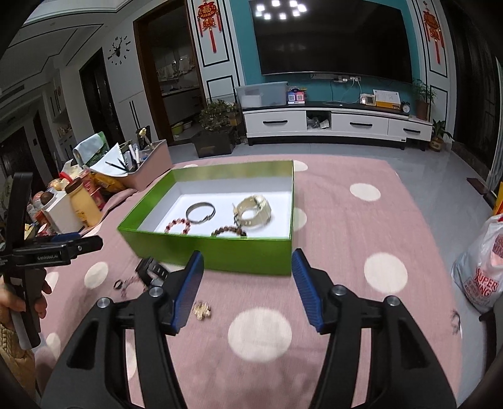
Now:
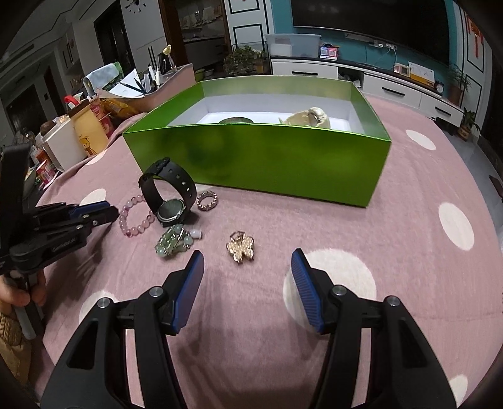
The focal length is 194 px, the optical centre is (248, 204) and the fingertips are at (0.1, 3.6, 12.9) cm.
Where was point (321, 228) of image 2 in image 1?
[255, 295]
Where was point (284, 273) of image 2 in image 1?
[229, 325]
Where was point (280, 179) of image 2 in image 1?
[226, 264]
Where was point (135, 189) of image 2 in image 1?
[130, 266]
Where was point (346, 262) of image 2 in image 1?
[270, 317]
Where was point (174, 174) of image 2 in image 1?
[156, 268]
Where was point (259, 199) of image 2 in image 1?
[215, 276]
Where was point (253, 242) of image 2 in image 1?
[209, 306]
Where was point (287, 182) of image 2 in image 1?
[230, 266]
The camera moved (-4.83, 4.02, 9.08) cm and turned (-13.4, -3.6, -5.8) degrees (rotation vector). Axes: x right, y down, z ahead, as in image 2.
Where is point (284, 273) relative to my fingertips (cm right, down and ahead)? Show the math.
In image 1: (229, 325)
Lens distortion: too large to triangulate
Depth ≈ 13.5 cm
Right of the camera ≈ 2.7 cm
Down from the camera ≈ 5.1 cm
Offset = (right, down, depth) − fingertips = (2.7, 5.1, 13.5) − (0.1, 3.6, 12.9) = (2.6, 1.5, 0.6) cm
Would closing now pinch that exact spot? maybe
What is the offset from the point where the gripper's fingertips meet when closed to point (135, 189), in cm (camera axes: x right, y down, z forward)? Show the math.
In image 1: (130, 266)
Lens distortion: too large to triangulate
Depth ≈ 22.9 cm
Right of the camera ≈ -15.3 cm
Down from the camera ≈ -2.0 cm
Offset = (right, down, depth) − fingertips = (-15.3, -2.0, 22.9) − (0.1, 3.6, 12.9) = (-15.4, -5.6, 10.0) cm
Would closing now pinch that exact spot? no
